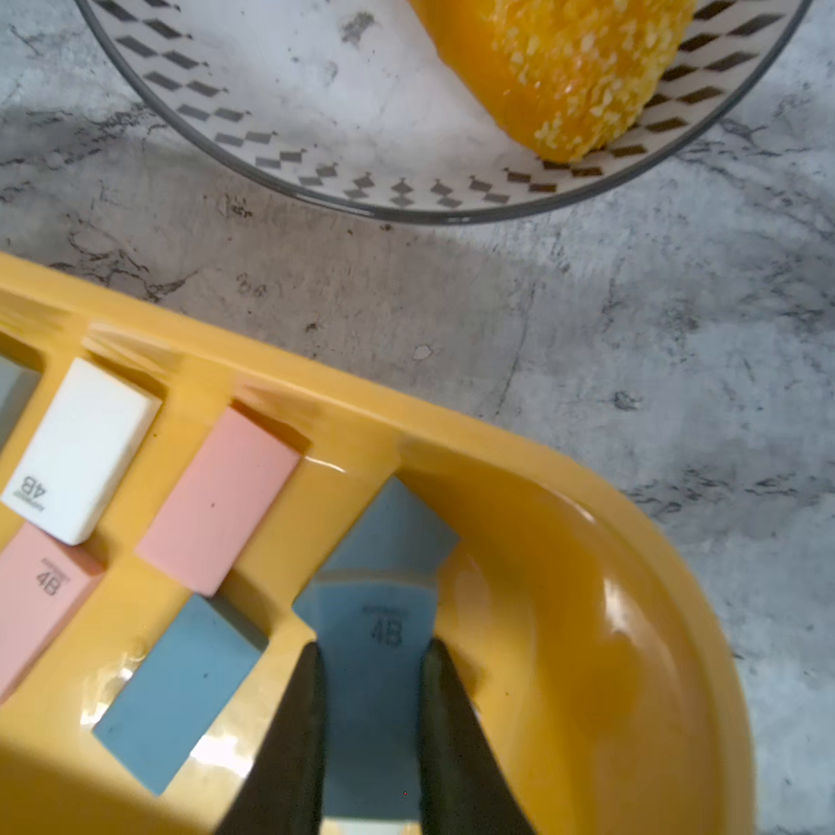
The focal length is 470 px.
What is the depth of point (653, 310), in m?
0.15
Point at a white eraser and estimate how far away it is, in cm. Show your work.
Location: (97, 419)
Edge pixels: (39, 526), (119, 378)
Size in the image = √((119 − 39)² + (526 − 378)²) = 168 px
Physical size ≈ 4.5 cm
Distance = focal length × physical size / size in the image = 470 × 4.5 / 168 = 12.6 cm
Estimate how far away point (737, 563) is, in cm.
14.1
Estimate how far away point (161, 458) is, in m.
0.14
